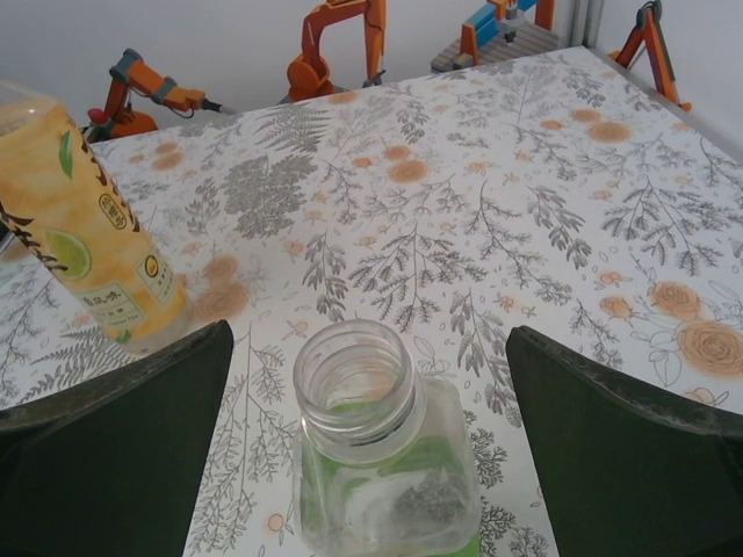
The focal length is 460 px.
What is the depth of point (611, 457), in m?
0.086
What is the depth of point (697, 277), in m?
0.309
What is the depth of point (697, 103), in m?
0.483
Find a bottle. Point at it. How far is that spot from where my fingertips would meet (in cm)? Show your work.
Where the fingertips would meet: at (368, 335), depth ≈ 14.9 cm
Bottle: at (63, 205), depth ≈ 24.9 cm
Forward = object depth - fingertip depth = 24.9 - 14.9 = 10.0 cm
Right of the fingertips ≈ -16.9 cm
Down from the fingertips ≈ -5.8 cm
Total distance = sqrt(forward^2 + right^2 + down^2) = sqrt(10.0^2 + (-16.9)^2 + (-5.8)^2) = 20.5 cm
